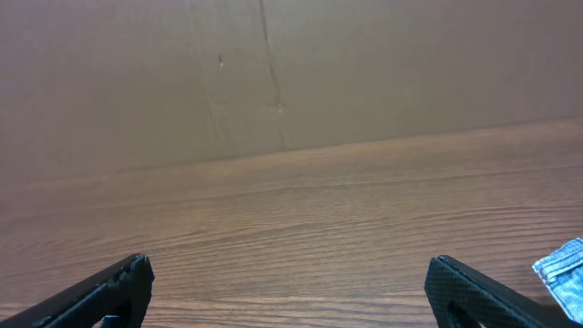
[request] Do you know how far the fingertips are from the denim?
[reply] Approx. 23.0 cm
